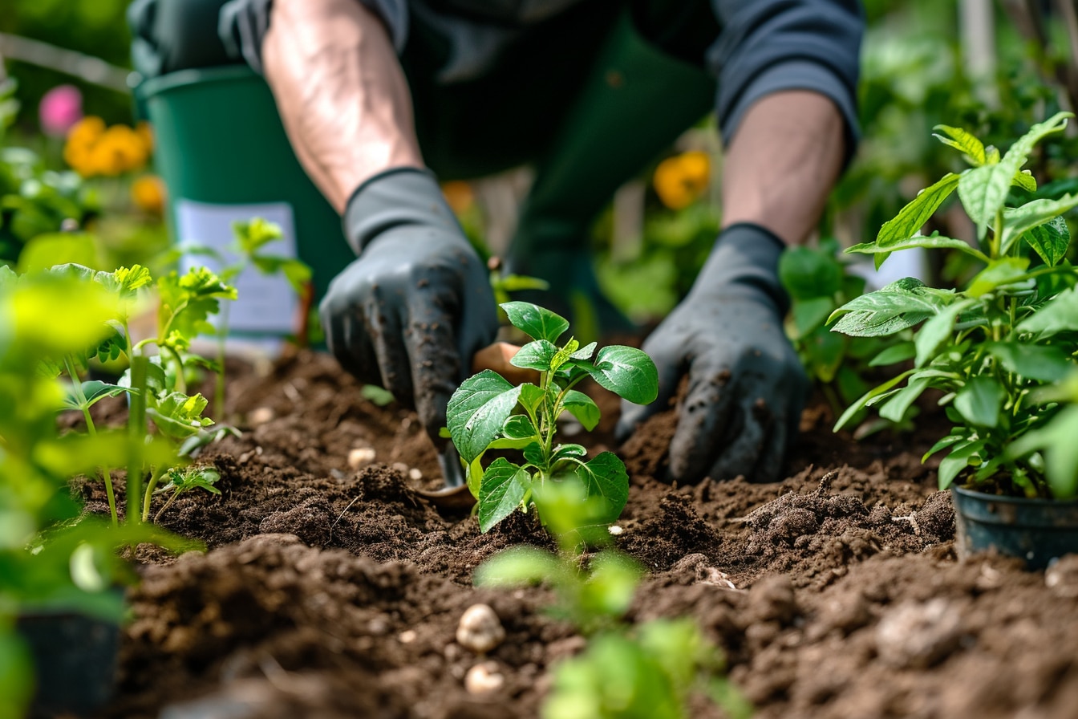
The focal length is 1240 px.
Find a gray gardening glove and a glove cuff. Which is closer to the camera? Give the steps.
Gray gardening glove: at (410, 295), depth ≈ 79.9 cm
Glove cuff: at (395, 206), depth ≈ 89.5 cm
Compare the depths: 79.9 < 89.5
Closer to the camera: gray gardening glove
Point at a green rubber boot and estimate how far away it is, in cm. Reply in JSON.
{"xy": [599, 164], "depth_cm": 130.9}
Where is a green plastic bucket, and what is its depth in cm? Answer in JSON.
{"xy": [240, 182], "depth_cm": 117.6}
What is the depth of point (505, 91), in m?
1.281
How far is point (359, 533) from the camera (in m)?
0.707
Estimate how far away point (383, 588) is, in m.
0.630
